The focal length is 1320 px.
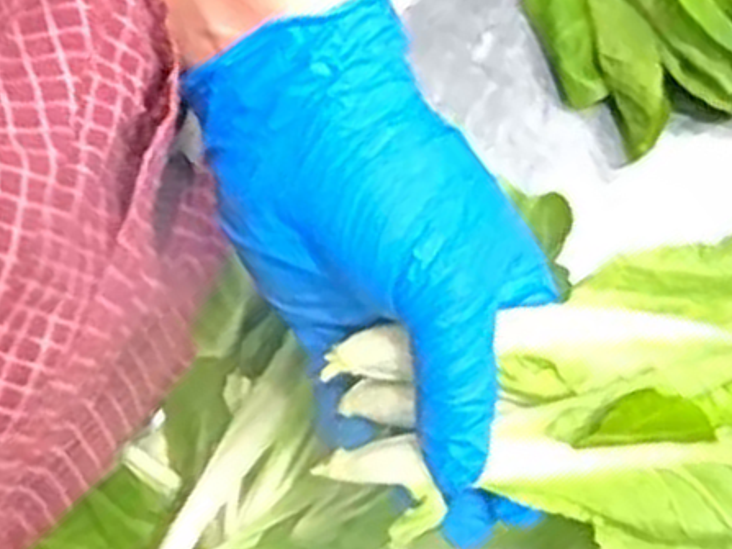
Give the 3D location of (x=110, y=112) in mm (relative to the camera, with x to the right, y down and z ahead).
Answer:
(-62, -39, 324)

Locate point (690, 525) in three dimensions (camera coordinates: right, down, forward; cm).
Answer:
(8.9, 6.9, 35.5)

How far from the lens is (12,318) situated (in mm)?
304

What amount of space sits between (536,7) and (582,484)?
278 millimetres

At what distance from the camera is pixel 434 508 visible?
37.8 centimetres

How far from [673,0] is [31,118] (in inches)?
13.18

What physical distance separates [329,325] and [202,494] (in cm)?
11.3

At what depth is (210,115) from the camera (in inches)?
14.55

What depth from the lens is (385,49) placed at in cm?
36.1

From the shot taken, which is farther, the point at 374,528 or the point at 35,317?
the point at 374,528

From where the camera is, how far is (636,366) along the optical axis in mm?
369

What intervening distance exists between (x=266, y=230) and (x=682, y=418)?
0.127 metres

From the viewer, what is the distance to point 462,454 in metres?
0.361

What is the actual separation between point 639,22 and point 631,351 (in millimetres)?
229

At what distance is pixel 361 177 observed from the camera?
1.163ft

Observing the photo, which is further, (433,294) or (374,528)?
(374,528)

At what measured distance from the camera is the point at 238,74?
35.8cm

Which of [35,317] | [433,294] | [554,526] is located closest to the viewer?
[35,317]

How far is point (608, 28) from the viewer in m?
0.564

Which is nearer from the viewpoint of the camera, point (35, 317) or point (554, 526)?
point (35, 317)

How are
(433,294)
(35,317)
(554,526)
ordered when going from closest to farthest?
1. (35,317)
2. (433,294)
3. (554,526)

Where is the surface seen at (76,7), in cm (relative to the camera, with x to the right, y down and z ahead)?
(-6.5, -6.0, 30.2)
